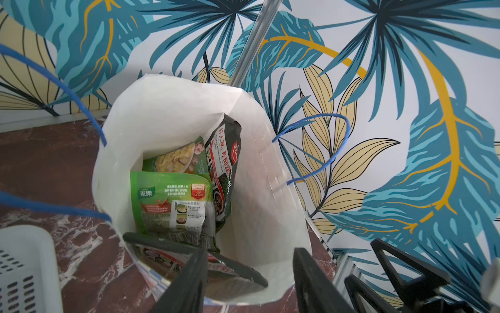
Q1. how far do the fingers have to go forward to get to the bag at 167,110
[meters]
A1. roughly 0.238 meters

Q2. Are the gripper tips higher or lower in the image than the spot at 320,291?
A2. higher

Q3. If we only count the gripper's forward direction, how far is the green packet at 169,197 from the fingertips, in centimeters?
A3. roughly 16.8 centimeters

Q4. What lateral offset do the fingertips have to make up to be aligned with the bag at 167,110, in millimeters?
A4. left by 140 millimeters

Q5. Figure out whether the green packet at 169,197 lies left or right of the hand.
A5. left

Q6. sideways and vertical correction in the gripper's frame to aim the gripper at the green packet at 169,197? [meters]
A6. left by 0.133 meters, down by 0.101 meters

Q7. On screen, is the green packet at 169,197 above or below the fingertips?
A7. above

